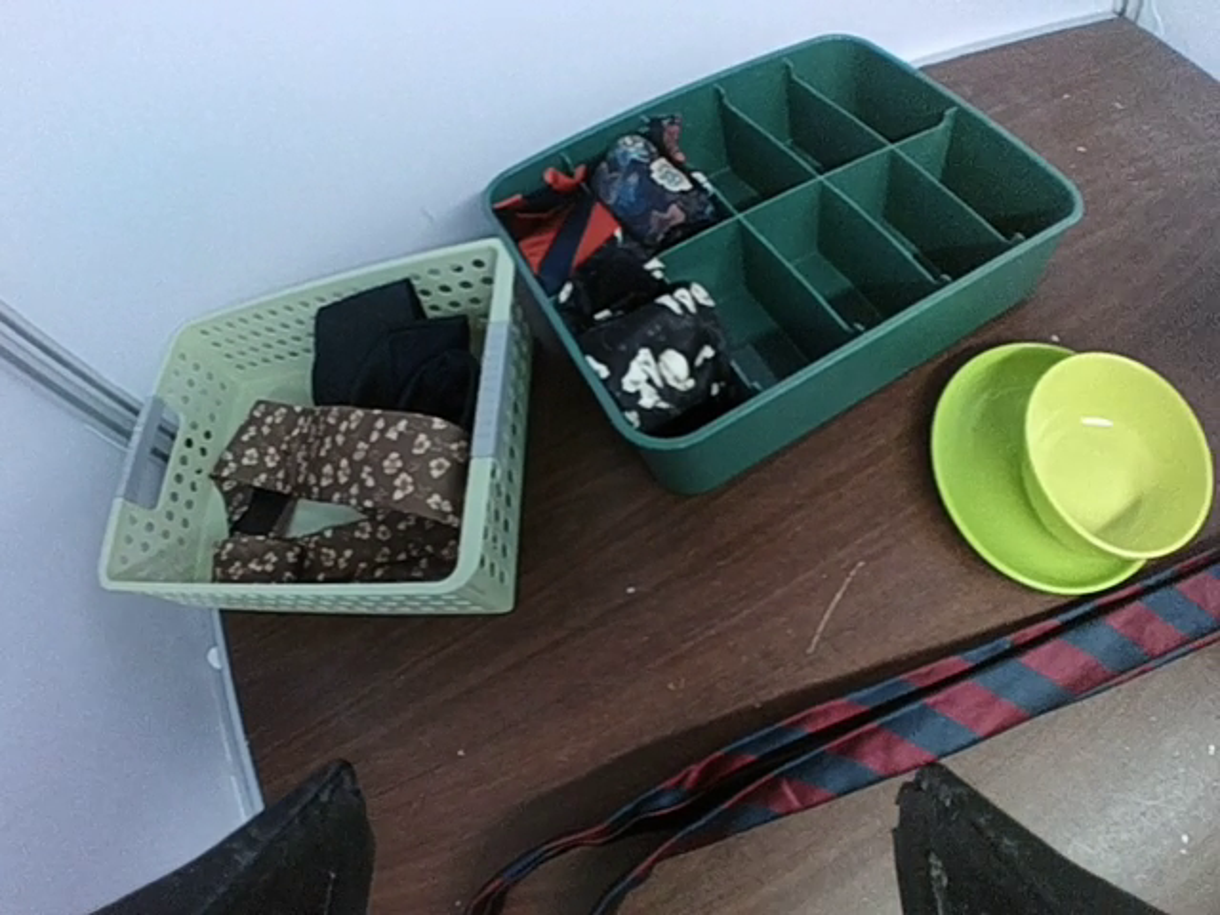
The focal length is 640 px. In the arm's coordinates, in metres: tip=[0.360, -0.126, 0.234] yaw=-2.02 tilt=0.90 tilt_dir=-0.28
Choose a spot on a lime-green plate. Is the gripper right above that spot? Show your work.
Lime-green plate: at (980, 410)
Going straight down, the gripper lands at: (727, 781)
Error right in the image: about 0.157 m
Error up in the image: about 0.185 m
Image right, in the arm's axes = (cos(yaw), sin(yaw)) = (cos(-2.02), sin(-2.02)) = (-0.434, -0.901)
Image up, in the arm's axes = (-sin(yaw), cos(yaw)) = (0.901, -0.434)
Move = error right * image right + error up * image up = 0.157 * (-0.434, -0.901) + 0.185 * (0.901, -0.434) = (0.099, -0.222) m
New position = tip + move = (0.360, -0.126) + (0.099, -0.222) = (0.459, -0.348) m
Distance to move = sqrt(0.099^2 + (-0.222)^2) = 0.243 m
Lined up (within 0.02 m)? 0.243 >= 0.02, so no
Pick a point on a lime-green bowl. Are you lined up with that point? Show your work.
Lime-green bowl: at (1119, 485)
Going straight down, the gripper lands at: (727, 781)
Error right in the image: about 0.232 m
Error up in the image: about 0.129 m
Image right, in the arm's axes = (cos(yaw), sin(yaw)) = (cos(-2.02), sin(-2.02)) = (-0.434, -0.901)
Image up, in the arm's axes = (-sin(yaw), cos(yaw)) = (0.901, -0.434)
Move = error right * image right + error up * image up = 0.232 * (-0.434, -0.901) + 0.129 * (0.901, -0.434) = (0.016, -0.265) m
New position = tip + move = (0.360, -0.126) + (0.016, -0.265) = (0.376, -0.391) m
Distance to move = sqrt(0.016^2 + (-0.265)^2) = 0.265 m
Lined up (within 0.02 m)? 0.265 >= 0.02, so no
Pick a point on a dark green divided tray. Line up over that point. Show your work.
Dark green divided tray: at (946, 227)
Going straight down, the gripper lands at: (727, 781)
Error right in the image: about 0.160 m
Error up in the image: about 0.295 m
Image right, in the arm's axes = (cos(yaw), sin(yaw)) = (cos(-2.02), sin(-2.02)) = (-0.434, -0.901)
Image up, in the arm's axes = (-sin(yaw), cos(yaw)) = (0.901, -0.434)
Move = error right * image right + error up * image up = 0.160 * (-0.434, -0.901) + 0.295 * (0.901, -0.434) = (0.196, -0.272) m
New position = tip + move = (0.360, -0.126) + (0.196, -0.272) = (0.556, -0.398) m
Distance to move = sqrt(0.196^2 + (-0.272)^2) = 0.335 m
Lined up to begin with (within 0.02 m)? 0.335 >= 0.02, so no
